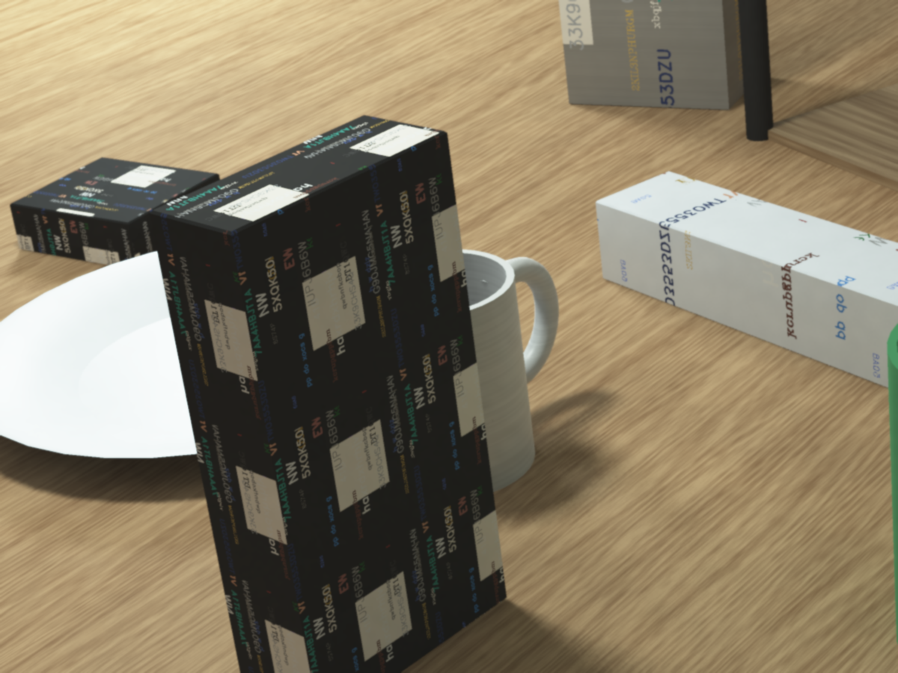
<question>Is pixel <554, 514> nearer to the camera than pixel <315, 651>, or the other way round?</question>
<answer>pixel <315, 651></answer>
<question>Now find how far the box near <336, 399> is from pixel <267, 35>. I need it in centimetres.</question>
<answer>80.5 cm</answer>
<question>Quick one: depth of pixel <348, 410> in centimetres?</question>
<answer>63.8 cm</answer>
<question>Give me the range from the camera to the box near <336, 399>. I need it in centimetres.</question>
<answer>63.3 cm</answer>
<question>How far away from the viewer does pixel <603, 517> sit in centimetres?</question>
<answer>76.1 cm</answer>
<question>Guess how far pixel <506, 487> is from the lens. I need it in centimetres.</question>
<answer>79.0 cm</answer>
<question>How far is pixel <304, 308> from where the picture was taken in centimetres?</question>
<answer>61.4 cm</answer>
<question>From where this photo was taken, how far away is pixel <267, 35> in centimetres?</question>
<answer>139.9 cm</answer>
